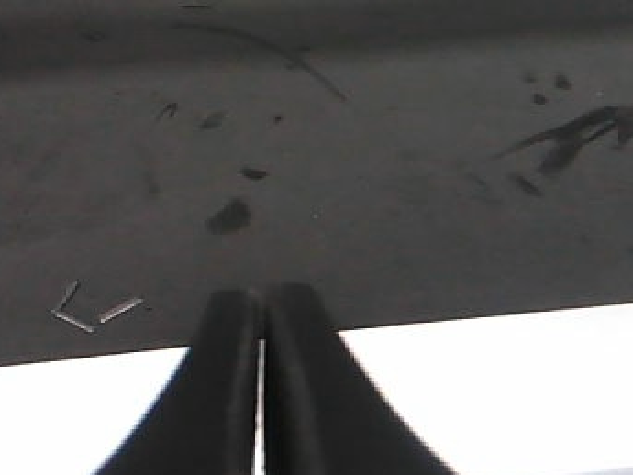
Between the surface at (180, 474) and the surface at (186, 325), the one lying at greater depth is the surface at (186, 325).
The estimated depth of the surface at (351, 87) from the camera is 51 centimetres.
Seen from the camera, the surface at (233, 83) lies at a depth of 51 centimetres.
The surface at (345, 0) sits 61 centimetres from the camera.
The surface at (98, 400) has a depth from the camera of 29 centimetres.
The camera is separated from the surface at (527, 46) by 55 centimetres.
A string stretched from the surface at (233, 83) to the surface at (186, 325) would measure 20 centimetres.
